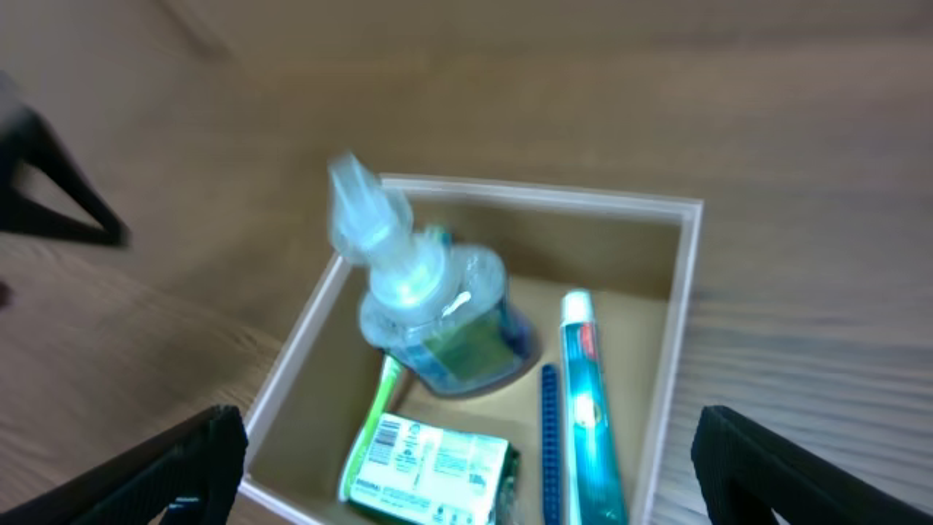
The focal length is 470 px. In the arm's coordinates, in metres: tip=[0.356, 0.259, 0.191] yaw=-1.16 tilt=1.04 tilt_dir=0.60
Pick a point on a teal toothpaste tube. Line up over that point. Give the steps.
Teal toothpaste tube: at (594, 480)
Where the gripper would land: (577, 521)
Offset right in the image ≈ 0.013 m
Offset up in the image ≈ 0.017 m
Image right, in the arm's axes = (cos(yaw), sin(yaw)) = (cos(-1.16), sin(-1.16)) = (0.399, -0.917)
Image up, in the arm's axes = (-sin(yaw), cos(yaw)) = (0.917, 0.399)
Move = offset right · image right + offset up · image up = 0.013 · (0.399, -0.917) + 0.017 · (0.917, 0.399) = (0.021, -0.005) m
Target = tip + move = (0.356, 0.259) + (0.021, -0.005) = (0.377, 0.254) m
Length of the move = √(0.021² + (-0.005)²) = 0.022 m
Lined up before moving (within 0.02 m)? 0.022 ≥ 0.02, so no
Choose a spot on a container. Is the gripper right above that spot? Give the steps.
Container: at (604, 241)
Where the gripper would land: (577, 521)
Offset right in the image ≈ 0.040 m
Offset up in the image ≈ 0.133 m
Image right, in the arm's axes = (cos(yaw), sin(yaw)) = (cos(-1.16), sin(-1.16)) = (0.399, -0.917)
Image up, in the arm's axes = (-sin(yaw), cos(yaw)) = (0.917, 0.399)
Move = offset right · image right + offset up · image up = 0.040 · (0.399, -0.917) + 0.133 · (0.917, 0.399) = (0.138, 0.016) m
Target = tip + move = (0.356, 0.259) + (0.138, 0.016) = (0.494, 0.275) m
Length of the move = √(0.138² + 0.016²) = 0.139 m
Lined up (within 0.02 m)? 0.139 ≥ 0.02, so no
